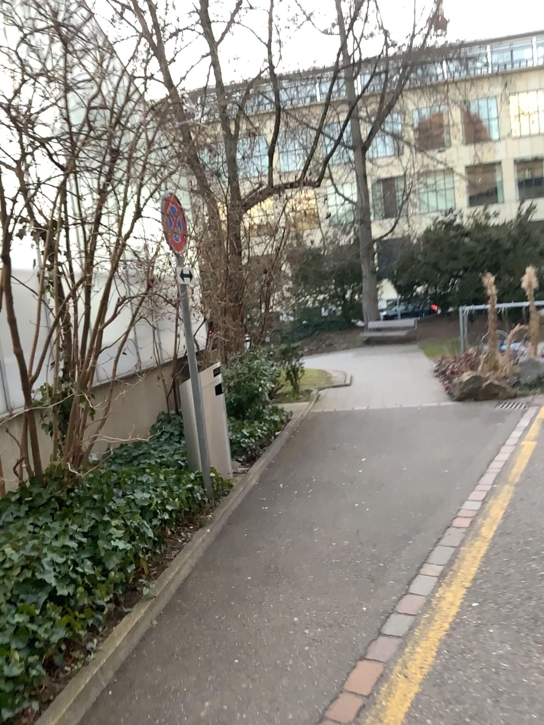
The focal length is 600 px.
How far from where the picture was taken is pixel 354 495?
15.0 ft

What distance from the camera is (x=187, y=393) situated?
4699mm

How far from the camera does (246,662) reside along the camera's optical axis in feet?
8.48

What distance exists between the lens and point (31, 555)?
2912 mm

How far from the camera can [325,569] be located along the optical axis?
11.1 ft

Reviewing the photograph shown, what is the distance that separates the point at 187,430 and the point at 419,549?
1.95 m

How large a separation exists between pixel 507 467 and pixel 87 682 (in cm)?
358

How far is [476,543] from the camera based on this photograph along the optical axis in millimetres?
3564

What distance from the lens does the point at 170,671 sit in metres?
2.57

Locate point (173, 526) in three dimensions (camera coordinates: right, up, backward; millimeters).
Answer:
(-631, -1110, -3873)

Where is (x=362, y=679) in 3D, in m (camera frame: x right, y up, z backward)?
(0.37, -1.30, -2.39)

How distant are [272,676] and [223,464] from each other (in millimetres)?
2318

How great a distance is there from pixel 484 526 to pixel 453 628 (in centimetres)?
123

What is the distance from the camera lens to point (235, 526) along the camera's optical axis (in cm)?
418

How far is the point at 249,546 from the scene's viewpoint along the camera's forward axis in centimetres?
382

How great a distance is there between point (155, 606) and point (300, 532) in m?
1.24

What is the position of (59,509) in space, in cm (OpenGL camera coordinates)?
(-120, -88, -342)
